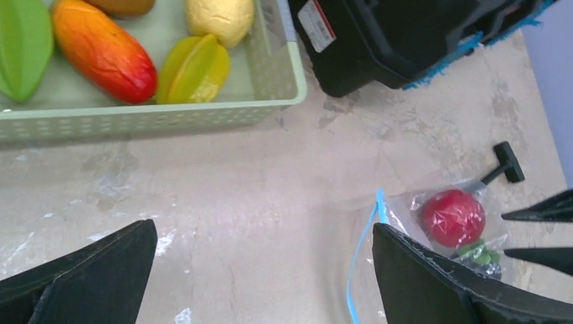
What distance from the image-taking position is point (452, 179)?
558 millimetres

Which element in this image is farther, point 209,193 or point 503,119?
point 503,119

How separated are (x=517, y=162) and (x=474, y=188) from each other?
12.6 cm

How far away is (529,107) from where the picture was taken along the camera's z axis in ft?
2.38

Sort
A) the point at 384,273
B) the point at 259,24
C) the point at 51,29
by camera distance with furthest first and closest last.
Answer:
the point at 259,24, the point at 51,29, the point at 384,273

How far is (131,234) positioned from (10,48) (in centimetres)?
24.5

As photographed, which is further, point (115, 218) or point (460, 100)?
point (460, 100)

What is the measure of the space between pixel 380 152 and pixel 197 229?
27.1cm

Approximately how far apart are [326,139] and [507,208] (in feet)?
1.22

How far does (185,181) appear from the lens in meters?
0.36

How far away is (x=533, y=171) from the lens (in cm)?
67.8

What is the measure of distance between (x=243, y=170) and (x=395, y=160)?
230 mm

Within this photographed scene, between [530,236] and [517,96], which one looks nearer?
[530,236]

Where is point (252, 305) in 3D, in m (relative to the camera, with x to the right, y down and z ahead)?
(-0.034, 0.145, 0.363)

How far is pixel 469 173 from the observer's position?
58.2cm

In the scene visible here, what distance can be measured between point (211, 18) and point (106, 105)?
0.430 feet

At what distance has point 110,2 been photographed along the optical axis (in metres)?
0.32

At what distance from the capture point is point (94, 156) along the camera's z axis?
326 millimetres

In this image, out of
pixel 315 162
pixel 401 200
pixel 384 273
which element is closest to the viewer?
pixel 384 273

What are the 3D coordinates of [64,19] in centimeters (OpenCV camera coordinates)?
(-18.3, -11.7, 29.5)

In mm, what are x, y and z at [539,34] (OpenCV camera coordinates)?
(565, -285, 817)

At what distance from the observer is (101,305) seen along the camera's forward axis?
0.331 ft

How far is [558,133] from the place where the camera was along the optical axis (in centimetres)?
79.4
